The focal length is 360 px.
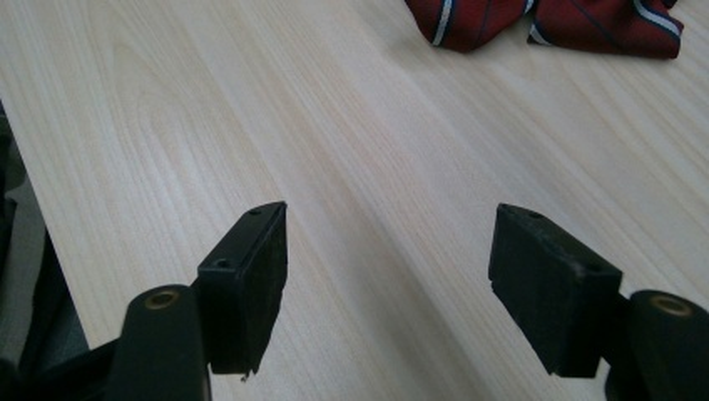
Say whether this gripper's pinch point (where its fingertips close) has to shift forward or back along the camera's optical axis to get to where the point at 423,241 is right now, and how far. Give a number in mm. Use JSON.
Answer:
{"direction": "forward", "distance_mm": 46}

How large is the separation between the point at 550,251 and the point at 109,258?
0.18 meters

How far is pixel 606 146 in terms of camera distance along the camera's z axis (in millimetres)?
163

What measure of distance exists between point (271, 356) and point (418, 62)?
0.15 m

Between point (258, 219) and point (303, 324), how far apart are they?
81 mm

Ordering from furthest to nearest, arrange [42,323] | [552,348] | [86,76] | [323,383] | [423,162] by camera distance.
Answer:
1. [42,323]
2. [86,76]
3. [423,162]
4. [323,383]
5. [552,348]

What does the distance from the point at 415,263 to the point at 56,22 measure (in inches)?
9.58

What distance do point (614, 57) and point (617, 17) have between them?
0.02m

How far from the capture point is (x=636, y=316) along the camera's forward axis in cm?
6.0

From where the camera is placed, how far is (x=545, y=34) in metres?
0.17

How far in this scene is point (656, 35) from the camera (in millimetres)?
164

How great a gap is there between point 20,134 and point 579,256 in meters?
0.26

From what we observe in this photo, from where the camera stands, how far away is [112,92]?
19.3 centimetres

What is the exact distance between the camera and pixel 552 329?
0.237 ft

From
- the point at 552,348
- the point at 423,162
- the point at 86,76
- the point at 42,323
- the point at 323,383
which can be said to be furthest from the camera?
the point at 42,323

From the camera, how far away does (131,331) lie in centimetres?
5.8

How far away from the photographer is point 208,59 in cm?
19.3

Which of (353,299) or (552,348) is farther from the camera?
(353,299)

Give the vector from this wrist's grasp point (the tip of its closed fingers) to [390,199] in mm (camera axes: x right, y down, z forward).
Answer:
(8, -7, 52)

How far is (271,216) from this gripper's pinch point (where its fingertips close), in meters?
0.04

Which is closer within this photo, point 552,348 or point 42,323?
point 552,348

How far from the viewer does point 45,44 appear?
20.6cm

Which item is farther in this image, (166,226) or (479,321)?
(166,226)

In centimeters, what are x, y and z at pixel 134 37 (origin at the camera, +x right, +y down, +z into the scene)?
(-12.2, -9.1, 20.1)

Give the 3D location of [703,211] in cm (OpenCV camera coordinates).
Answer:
(14.8, 0.5, 15.3)

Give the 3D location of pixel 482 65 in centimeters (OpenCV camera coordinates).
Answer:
(6.3, -6.6, 17.8)

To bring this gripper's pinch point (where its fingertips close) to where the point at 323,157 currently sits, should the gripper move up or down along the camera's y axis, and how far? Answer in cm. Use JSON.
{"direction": "up", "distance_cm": 2.7}
